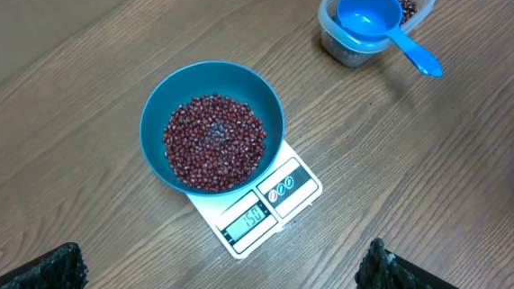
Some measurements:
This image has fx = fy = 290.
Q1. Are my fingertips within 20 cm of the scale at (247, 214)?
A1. No.

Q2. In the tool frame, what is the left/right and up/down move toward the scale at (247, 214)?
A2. 2.7 cm right, then 16.7 cm down.

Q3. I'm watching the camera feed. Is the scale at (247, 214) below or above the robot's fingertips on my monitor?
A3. Above.

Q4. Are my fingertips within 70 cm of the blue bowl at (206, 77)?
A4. Yes.

